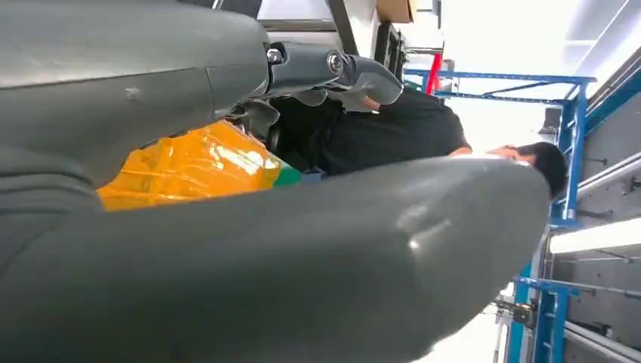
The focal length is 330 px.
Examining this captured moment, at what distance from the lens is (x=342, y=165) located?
1.181 meters

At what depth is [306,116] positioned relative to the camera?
4.279 feet

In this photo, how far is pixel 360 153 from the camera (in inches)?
46.43

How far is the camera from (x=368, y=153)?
3.836ft

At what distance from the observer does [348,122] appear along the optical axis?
1.252 meters

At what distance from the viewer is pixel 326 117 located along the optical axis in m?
1.290

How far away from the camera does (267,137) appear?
1.335 metres

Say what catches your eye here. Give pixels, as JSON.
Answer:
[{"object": "sheet", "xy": [190, 166]}]
